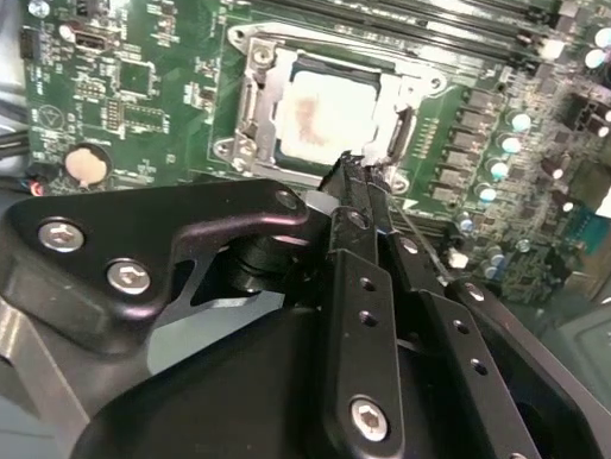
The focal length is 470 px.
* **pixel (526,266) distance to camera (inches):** 10.9
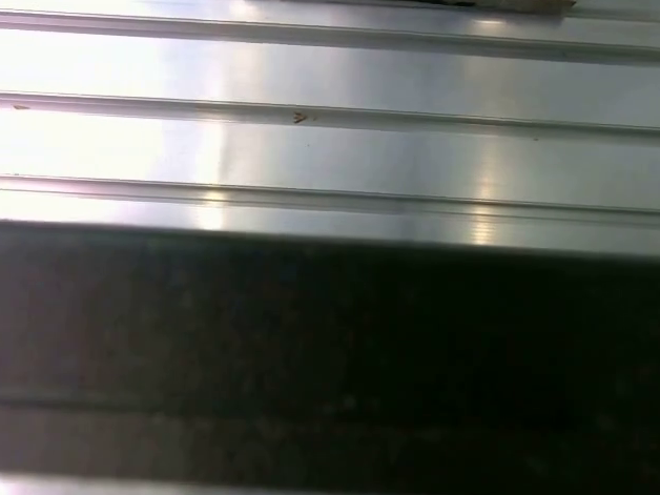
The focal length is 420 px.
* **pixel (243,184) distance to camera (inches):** 7.8
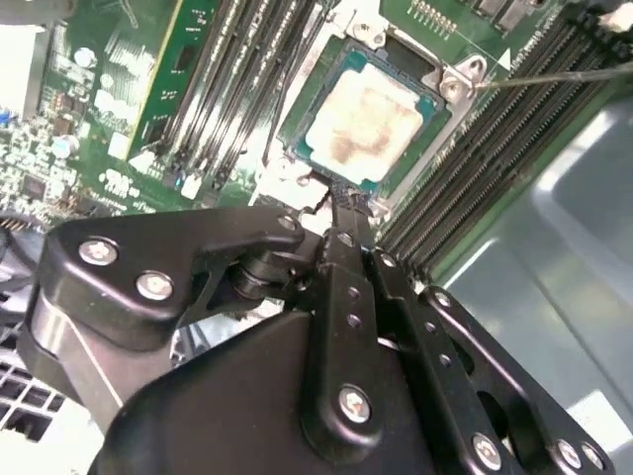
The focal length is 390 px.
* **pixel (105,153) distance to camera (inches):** 7.6
